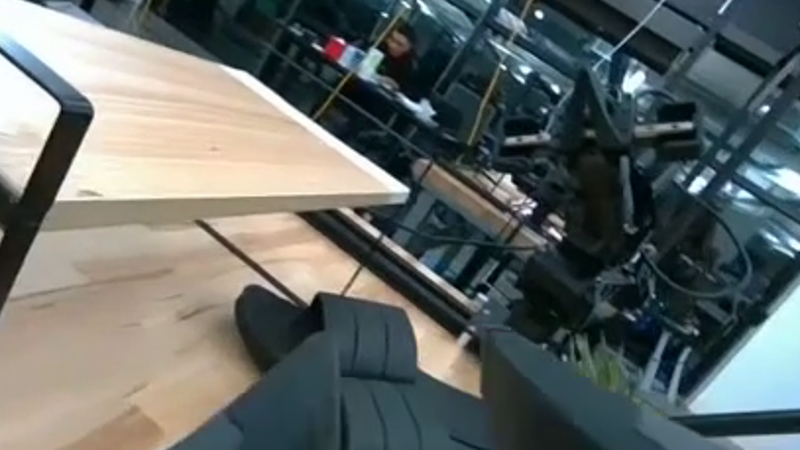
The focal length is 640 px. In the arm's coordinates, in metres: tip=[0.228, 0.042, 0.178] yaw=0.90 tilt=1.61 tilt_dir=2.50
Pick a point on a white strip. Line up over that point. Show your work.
White strip: at (400, 191)
Where the gripper would land: below the image
Offset right in the image ≈ 0.052 m
Offset up in the image ≈ 0.424 m
Image right, in the arm's axes = (cos(yaw), sin(yaw)) = (cos(0.90), sin(0.90)) = (0.622, 0.783)
Image up, in the arm's axes = (-sin(yaw), cos(yaw)) = (-0.783, 0.622)
Move = offset right × image right + offset up × image up = 0.052 × (0.622, 0.783) + 0.424 × (-0.783, 0.622) = (-0.300, 0.304) m
Goal = tip + move = (0.228, 0.042) + (-0.300, 0.304) = (-0.072, 0.346) m
Length of the move = √((-0.300)² + 0.304²) = 0.427 m
Already lined up (within 0.02 m)? 0.427 ≥ 0.02, so no
